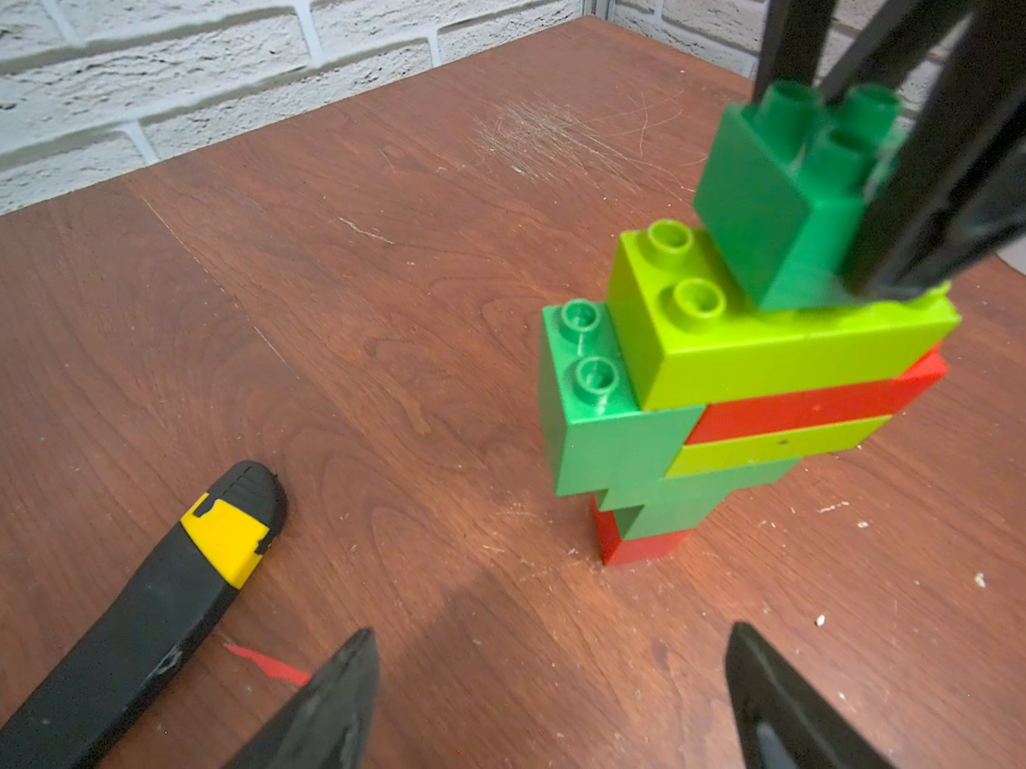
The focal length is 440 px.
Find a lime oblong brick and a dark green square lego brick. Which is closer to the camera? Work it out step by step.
Lime oblong brick: at (729, 453), depth ~ 11.0 cm
Dark green square lego brick: at (797, 167), depth ~ 6.9 cm
Compare the depths: 6.9 < 11.0
Closer: dark green square lego brick
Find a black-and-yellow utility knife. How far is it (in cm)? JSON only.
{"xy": [127, 657], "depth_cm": 16.2}
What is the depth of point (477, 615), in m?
0.192
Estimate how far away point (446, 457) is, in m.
0.231
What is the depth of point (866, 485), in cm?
23.7
